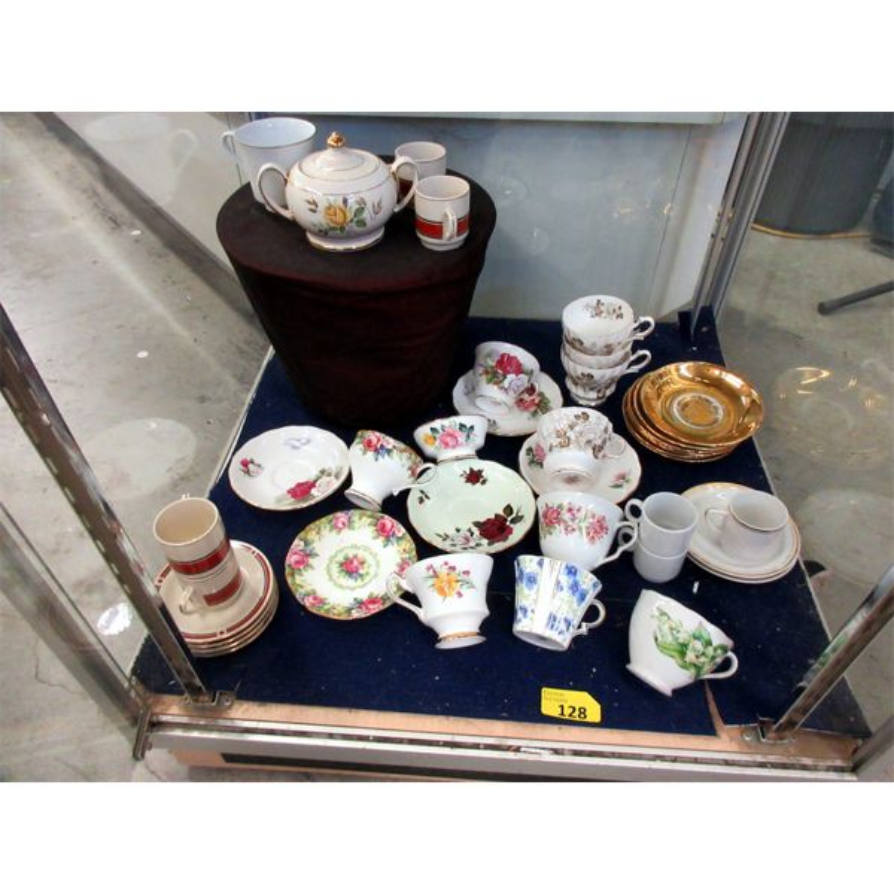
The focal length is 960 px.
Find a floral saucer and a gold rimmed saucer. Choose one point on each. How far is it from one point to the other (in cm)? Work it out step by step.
Floral saucer: pixel (347, 563), depth ≈ 95.6 cm
Gold rimmed saucer: pixel (701, 404), depth ≈ 112.9 cm
Offset in the image plane ≈ 43.0 cm
Depth offset = 112.9 - 95.6 = 17.3 cm
Total distance = √(offset in the image plane² + depth offset²) = √(43.0² + 17.3²) = 46.3 cm
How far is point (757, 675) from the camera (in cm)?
88.6
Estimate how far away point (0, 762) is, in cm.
78.9
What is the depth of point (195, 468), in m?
1.398
